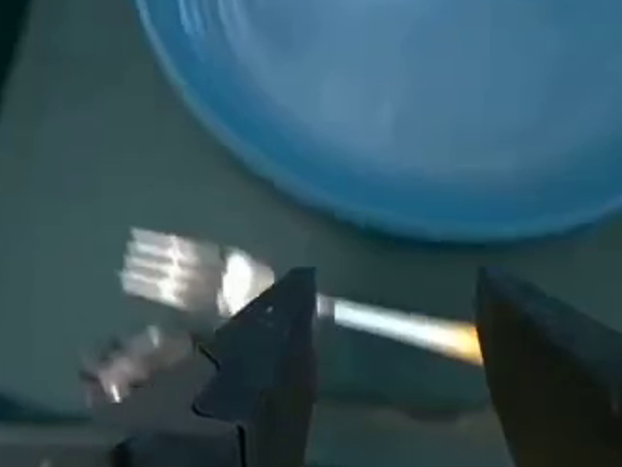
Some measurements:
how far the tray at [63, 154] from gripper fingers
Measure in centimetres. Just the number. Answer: 21.1
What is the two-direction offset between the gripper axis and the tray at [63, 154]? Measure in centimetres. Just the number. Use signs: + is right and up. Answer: -13.3, -2.2
